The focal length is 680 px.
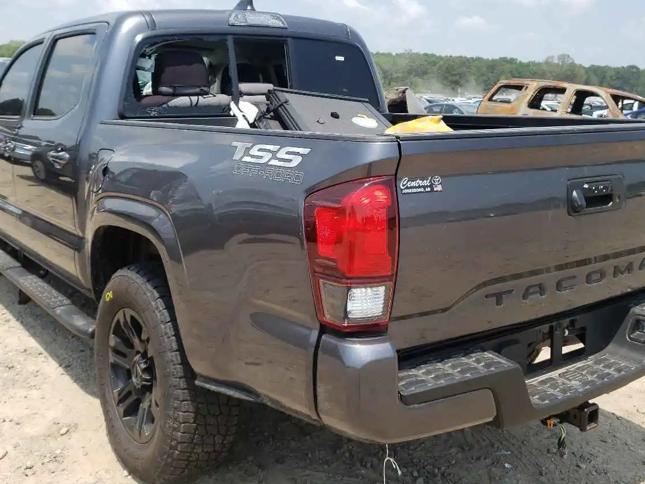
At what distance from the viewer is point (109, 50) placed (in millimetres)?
3519

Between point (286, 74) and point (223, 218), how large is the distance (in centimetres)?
216

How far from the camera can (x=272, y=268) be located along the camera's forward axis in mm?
2203

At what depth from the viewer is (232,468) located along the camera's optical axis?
3.19 meters

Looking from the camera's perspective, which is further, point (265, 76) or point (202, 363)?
point (265, 76)

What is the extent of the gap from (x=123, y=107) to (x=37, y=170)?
0.87 meters

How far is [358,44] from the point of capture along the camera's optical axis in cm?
470

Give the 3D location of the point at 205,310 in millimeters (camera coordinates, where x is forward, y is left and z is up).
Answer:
(2501, 431, -251)

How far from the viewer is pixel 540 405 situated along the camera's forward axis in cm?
235

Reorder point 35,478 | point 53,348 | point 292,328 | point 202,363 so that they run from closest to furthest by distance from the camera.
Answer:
point 292,328
point 202,363
point 35,478
point 53,348

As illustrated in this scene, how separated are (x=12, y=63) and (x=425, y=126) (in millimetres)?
3343

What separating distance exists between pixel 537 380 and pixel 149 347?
1564 millimetres

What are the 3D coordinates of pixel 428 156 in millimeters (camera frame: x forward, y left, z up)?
(2069, -323, 263)

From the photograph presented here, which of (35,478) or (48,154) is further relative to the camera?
(48,154)

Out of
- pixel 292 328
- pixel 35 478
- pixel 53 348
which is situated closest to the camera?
pixel 292 328

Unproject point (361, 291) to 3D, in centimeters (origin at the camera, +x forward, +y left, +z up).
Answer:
(203, -12, -15)

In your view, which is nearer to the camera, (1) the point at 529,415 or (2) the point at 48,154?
(1) the point at 529,415

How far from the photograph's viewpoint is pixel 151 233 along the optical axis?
275 cm

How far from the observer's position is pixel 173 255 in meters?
2.61

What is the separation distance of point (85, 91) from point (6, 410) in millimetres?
1786

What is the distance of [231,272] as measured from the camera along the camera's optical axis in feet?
7.76

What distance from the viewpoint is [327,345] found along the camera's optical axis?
81.1 inches

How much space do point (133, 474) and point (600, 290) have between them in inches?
83.8
